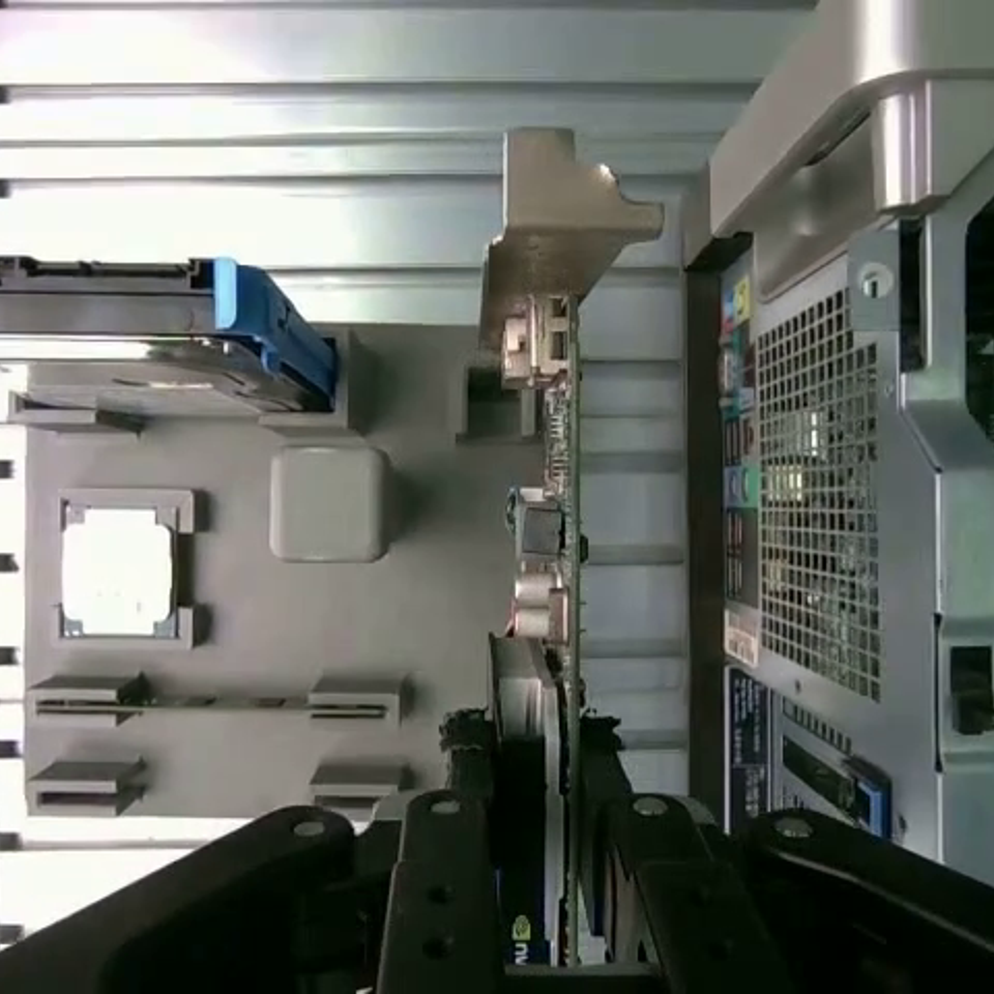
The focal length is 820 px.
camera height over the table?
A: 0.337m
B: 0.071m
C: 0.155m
A
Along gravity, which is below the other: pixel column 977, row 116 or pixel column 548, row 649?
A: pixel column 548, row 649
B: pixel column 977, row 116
B
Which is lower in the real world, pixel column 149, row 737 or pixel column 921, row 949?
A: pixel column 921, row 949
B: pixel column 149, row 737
B
